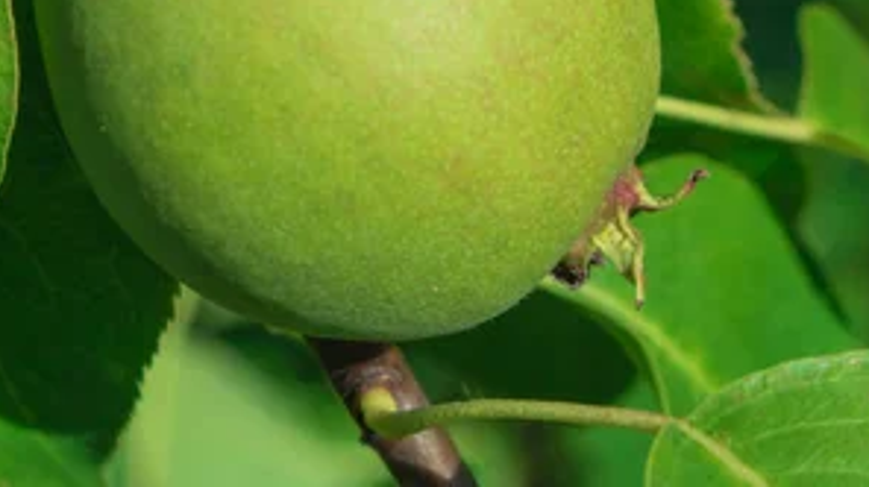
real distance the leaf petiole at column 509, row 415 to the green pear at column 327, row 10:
57 mm
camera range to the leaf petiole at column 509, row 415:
329 mm
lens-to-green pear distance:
296 mm
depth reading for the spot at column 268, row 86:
296 mm
